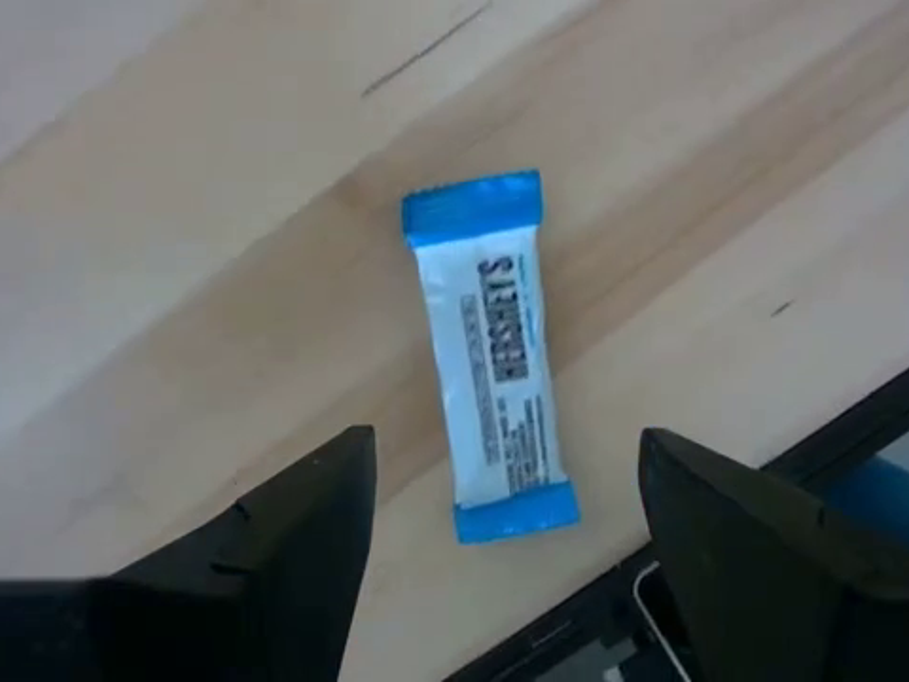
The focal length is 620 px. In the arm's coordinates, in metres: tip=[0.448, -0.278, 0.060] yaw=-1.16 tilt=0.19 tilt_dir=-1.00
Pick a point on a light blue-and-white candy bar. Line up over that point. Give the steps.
Light blue-and-white candy bar: pixel (497, 360)
Spot straight below the gripper: (461, 368)
Error right in the picture: about 0.008 m
Error up in the picture: about 0.001 m
Picture right, in the arm's axes = (cos(yaw), sin(yaw)) = (cos(-1.16), sin(-1.16)) = (0.399, -0.917)
Picture up, in the arm's axes = (-sin(yaw), cos(yaw)) = (0.917, 0.399)
Move = error right * picture right + error up * picture up = 0.008 * (0.399, -0.917) + 0.001 * (0.917, 0.399) = (0.004, -0.007) m
New position = tip + move = (0.448, -0.278) + (0.004, -0.007) = (0.452, -0.285) m
Length of the move = sqrt(0.004^2 + (-0.007)^2) = 0.008 m
Lined up to begin with (within 0.02 m)? 0.008 < 0.02, so yes
